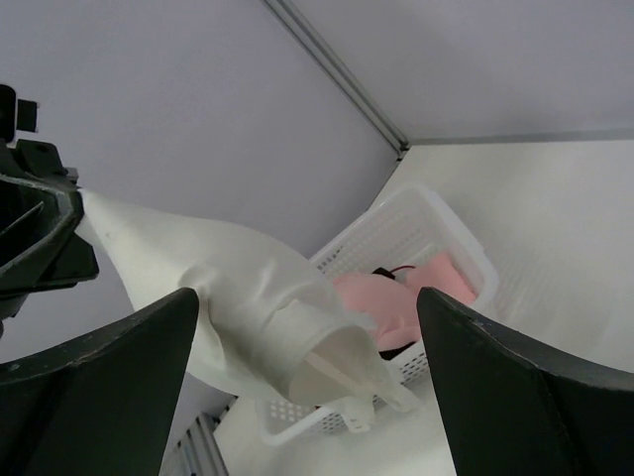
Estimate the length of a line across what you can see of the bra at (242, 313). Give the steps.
Physical size ~ 6.8 cm
Edges: (221, 390), (265, 235)
Size in pixels = sqrt((265 - 221)**2 + (390 - 235)**2) = 161 px
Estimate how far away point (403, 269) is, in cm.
61.8
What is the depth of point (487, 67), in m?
0.562
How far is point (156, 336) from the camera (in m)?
0.107
